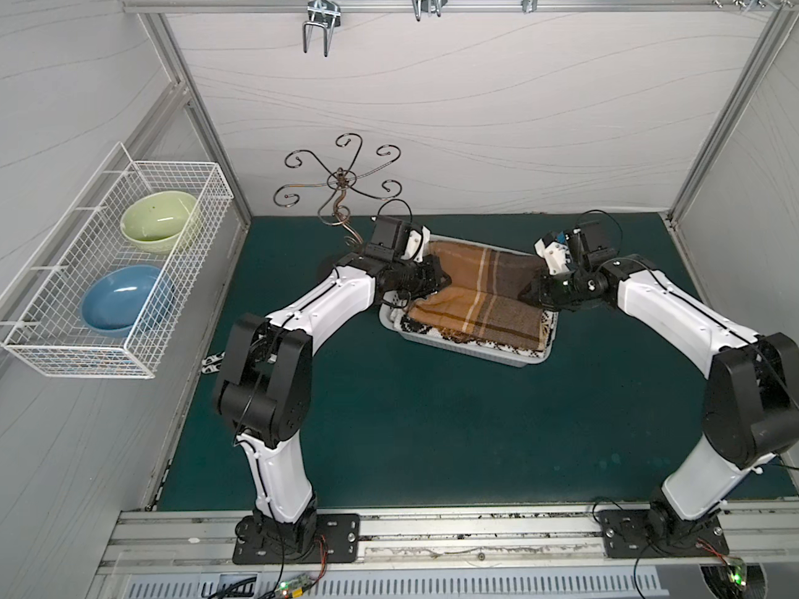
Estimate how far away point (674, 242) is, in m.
1.200
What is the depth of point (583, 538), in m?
0.761
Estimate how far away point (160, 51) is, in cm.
87.9
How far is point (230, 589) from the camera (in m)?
0.724
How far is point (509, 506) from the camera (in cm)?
78.8
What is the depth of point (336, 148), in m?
0.896
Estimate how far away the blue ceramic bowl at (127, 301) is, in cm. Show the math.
Real span ≈ 13.5 cm
Edge pixels: (81, 301), (173, 301)
Span in pixels = 173 − 81 = 92 px
Focal length ≈ 450 px
Distance = focal length × real span / span in pixels = 450 × 13.5 / 92 = 66.0 cm
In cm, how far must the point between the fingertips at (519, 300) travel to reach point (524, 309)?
4.6
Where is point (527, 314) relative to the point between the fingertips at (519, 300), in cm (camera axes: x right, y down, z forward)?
0.4, 2.0, -5.7
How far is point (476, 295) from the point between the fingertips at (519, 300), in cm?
9.3
